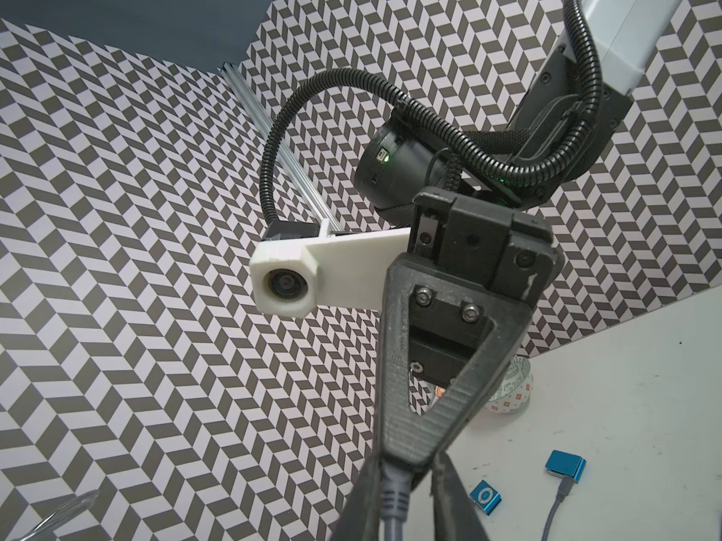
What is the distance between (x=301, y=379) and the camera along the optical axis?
54.2 cm

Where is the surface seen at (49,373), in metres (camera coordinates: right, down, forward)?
(-0.329, 0.104, 0.354)

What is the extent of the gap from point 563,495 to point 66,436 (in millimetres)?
536

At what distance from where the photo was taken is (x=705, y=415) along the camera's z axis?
0.909 feet

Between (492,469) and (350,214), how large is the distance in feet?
1.961

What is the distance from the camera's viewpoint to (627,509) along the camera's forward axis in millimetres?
257

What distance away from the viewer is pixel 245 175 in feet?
2.294

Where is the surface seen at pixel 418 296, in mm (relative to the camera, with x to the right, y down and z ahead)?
(26, 11, 128)

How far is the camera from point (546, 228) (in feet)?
0.398

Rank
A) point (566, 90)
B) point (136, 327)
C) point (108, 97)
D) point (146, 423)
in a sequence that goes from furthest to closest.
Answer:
1. point (108, 97)
2. point (136, 327)
3. point (146, 423)
4. point (566, 90)

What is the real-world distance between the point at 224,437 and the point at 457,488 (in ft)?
1.442

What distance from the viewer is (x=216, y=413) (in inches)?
17.01

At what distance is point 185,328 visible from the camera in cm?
46.1

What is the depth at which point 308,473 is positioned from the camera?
46.9cm

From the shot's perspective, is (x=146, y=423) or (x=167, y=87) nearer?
(x=146, y=423)

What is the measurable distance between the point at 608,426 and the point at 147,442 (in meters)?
0.562

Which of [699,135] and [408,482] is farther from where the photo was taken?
[699,135]
